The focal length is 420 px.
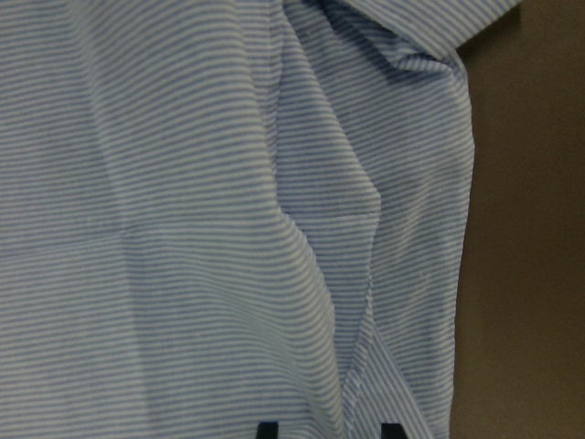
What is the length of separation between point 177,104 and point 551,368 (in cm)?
18.7

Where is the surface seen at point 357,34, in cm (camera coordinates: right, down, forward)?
(2.7, -7.6, 17.5)

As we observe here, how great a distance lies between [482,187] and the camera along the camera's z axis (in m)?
0.176

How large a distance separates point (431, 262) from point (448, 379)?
51 mm

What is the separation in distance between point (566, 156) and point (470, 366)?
96 millimetres

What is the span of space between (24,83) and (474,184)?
0.193m

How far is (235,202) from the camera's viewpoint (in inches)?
5.93

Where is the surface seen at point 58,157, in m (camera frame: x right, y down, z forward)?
(-0.101, -0.026, 0.181)

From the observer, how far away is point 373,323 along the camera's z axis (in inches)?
7.09

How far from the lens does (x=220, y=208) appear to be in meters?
0.154

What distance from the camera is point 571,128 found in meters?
0.171

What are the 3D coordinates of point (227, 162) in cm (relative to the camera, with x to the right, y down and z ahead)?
(-2.3, -2.0, 14.8)

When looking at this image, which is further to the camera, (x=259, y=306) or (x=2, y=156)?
(x=2, y=156)

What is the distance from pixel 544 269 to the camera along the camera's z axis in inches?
6.94

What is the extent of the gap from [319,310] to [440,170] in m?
0.076

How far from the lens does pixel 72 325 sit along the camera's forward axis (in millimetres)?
184

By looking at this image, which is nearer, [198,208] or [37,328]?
[198,208]

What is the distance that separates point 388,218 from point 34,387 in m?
0.170

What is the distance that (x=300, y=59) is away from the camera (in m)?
0.167

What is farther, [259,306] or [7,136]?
[7,136]

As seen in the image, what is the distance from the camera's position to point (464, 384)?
18.4cm
